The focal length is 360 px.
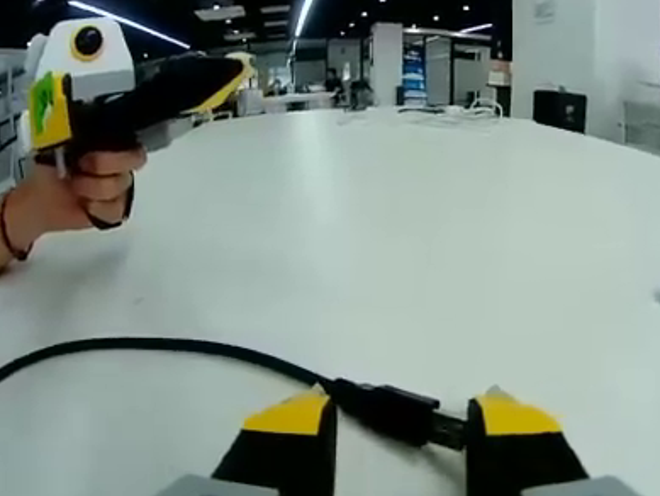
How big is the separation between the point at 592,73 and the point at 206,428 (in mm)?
2676

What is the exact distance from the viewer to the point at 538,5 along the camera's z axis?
2.00 metres

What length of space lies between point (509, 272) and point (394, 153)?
382 mm

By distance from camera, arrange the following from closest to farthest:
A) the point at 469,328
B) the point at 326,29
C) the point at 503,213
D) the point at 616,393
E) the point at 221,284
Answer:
1. the point at 616,393
2. the point at 469,328
3. the point at 221,284
4. the point at 503,213
5. the point at 326,29

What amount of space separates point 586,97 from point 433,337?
8.427 feet

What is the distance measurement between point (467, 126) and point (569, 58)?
1991 mm

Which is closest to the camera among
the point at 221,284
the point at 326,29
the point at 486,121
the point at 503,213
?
the point at 221,284

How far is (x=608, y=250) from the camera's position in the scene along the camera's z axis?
0.688ft

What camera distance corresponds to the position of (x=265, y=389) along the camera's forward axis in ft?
0.46

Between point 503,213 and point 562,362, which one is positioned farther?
point 503,213

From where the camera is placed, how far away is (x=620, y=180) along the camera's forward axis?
37.0 centimetres

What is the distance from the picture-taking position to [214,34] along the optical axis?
5231 mm

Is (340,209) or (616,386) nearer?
(616,386)

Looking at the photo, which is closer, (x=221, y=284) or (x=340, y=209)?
(x=221, y=284)

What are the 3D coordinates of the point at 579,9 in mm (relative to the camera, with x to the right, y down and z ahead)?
(1664, -1685, 1625)

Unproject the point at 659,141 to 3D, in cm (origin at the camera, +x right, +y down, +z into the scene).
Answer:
(185.2, -59.5, 132.8)

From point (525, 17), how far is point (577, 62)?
75.1cm

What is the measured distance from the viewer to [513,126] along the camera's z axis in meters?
0.87

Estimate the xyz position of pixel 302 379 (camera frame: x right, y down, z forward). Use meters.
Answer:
(-0.013, 0.055, 0.143)

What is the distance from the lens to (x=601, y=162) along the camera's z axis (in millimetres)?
470

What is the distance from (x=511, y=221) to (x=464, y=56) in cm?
571.0

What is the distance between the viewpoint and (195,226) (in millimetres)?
316

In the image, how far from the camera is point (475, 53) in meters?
4.72
